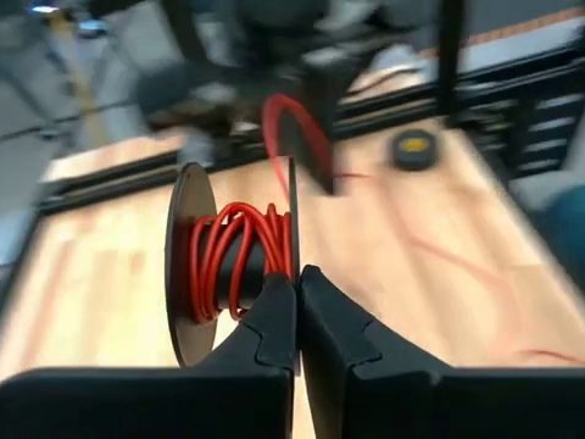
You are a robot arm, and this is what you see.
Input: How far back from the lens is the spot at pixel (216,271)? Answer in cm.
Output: Approximately 12.1 centimetres.
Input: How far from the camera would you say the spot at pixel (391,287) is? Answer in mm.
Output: 471 millimetres or so.
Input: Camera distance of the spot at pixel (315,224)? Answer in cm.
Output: Maybe 55.7 centimetres.
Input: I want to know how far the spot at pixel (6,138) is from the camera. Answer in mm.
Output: Somewhere near 2583 millimetres.
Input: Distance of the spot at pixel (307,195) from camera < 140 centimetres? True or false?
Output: True
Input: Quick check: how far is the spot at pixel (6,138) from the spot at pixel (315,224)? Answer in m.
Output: 2.928 metres or so.
